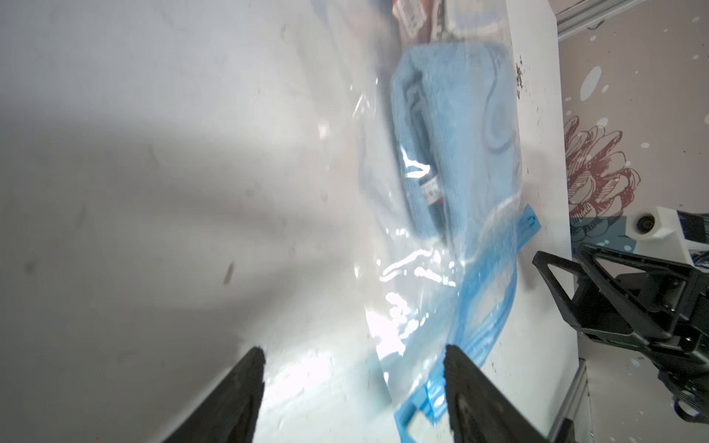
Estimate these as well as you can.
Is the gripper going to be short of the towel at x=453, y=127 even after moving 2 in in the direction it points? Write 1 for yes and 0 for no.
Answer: 1
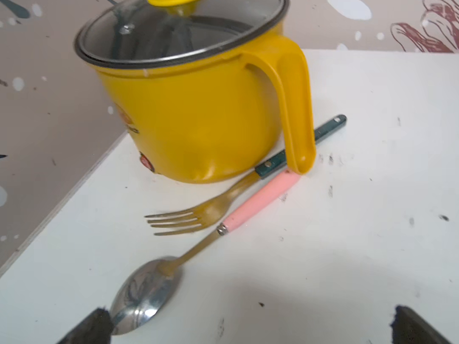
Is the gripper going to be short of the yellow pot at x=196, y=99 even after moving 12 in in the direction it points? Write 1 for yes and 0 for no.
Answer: 0
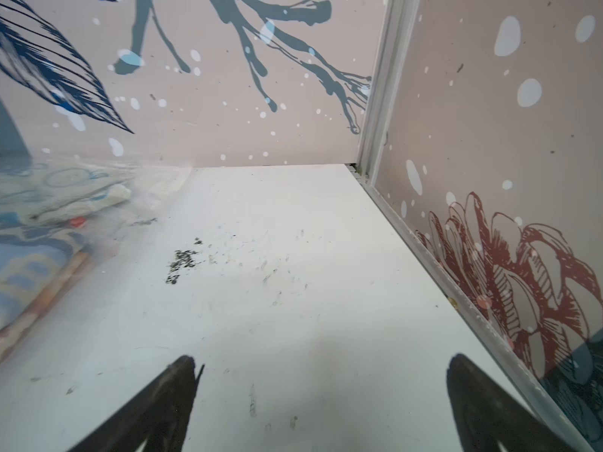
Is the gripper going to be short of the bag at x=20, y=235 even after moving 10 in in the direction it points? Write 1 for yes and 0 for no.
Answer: 0
